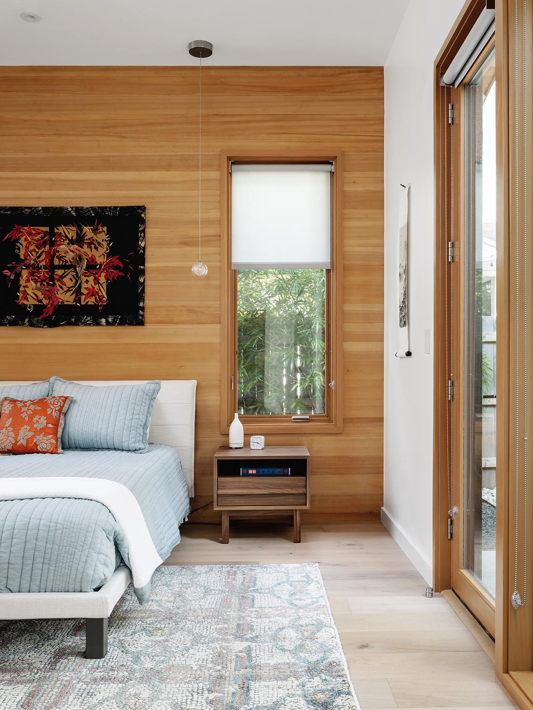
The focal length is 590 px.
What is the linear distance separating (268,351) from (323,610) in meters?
1.87

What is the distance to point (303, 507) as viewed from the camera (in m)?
3.37

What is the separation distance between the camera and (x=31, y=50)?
372 centimetres

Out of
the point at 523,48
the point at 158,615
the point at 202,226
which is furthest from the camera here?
the point at 202,226

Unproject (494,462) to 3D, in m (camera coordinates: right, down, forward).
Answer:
(0.86, 0.41, 2.22)

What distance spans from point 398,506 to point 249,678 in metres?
1.72

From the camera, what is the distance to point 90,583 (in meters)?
2.03

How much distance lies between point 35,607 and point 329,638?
106 centimetres

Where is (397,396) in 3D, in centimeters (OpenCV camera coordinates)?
(77, 25, 349)

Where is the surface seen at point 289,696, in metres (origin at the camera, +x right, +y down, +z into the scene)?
(0.07, 1.05, 1.79)

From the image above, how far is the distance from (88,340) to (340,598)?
2284mm

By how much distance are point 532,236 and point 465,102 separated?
3.30 feet

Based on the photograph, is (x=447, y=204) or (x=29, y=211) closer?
(x=447, y=204)

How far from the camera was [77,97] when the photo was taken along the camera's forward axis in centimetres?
390

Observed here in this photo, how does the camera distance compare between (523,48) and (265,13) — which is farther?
(265,13)

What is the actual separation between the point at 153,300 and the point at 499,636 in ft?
9.14

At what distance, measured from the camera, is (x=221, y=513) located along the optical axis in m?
3.74

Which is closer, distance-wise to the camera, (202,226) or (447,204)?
(447,204)

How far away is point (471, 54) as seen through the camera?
2363 mm

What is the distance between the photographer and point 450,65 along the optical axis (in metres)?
2.55

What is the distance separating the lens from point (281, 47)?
12.0 feet

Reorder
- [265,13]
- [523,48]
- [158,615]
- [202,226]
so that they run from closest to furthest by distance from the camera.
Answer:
[523,48], [158,615], [265,13], [202,226]

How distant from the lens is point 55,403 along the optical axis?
333 cm
